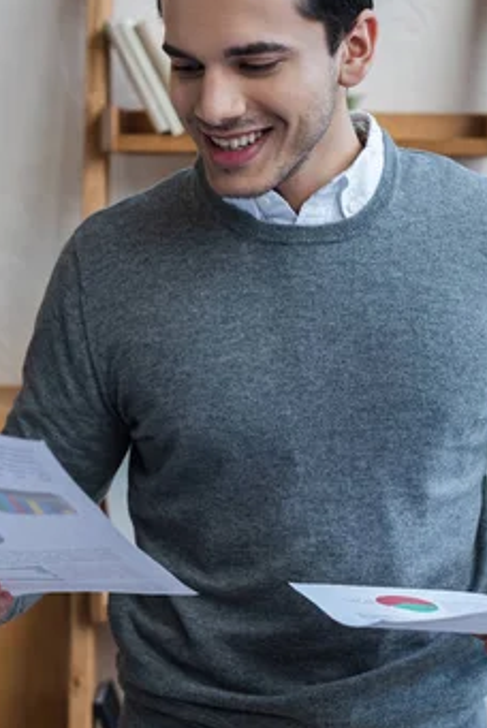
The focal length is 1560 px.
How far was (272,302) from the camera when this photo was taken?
1518mm

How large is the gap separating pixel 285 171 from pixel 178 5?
183mm

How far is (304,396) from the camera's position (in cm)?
149

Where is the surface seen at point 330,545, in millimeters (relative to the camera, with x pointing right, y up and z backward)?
(82, -172, -1476)

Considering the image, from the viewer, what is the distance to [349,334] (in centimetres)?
151

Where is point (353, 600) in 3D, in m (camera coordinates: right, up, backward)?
(0.09, -0.19, -1.22)

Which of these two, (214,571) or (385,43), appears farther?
(385,43)

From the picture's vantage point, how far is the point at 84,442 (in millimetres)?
1579

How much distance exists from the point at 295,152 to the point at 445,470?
0.34m

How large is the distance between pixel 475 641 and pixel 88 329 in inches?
19.6

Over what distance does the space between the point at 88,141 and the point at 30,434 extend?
48.0 inches

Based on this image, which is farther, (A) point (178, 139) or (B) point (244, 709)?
(A) point (178, 139)

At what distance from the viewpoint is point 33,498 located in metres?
1.22

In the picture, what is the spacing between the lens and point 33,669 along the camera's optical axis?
2.64 metres

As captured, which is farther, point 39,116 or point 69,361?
point 39,116

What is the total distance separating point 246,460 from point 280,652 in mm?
195

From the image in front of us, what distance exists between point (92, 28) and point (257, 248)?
1236 mm

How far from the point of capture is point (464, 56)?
2.74 meters

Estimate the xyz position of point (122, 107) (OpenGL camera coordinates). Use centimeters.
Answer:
(-21, 45, -276)

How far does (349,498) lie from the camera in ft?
4.88

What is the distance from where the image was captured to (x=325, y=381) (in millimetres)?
1498
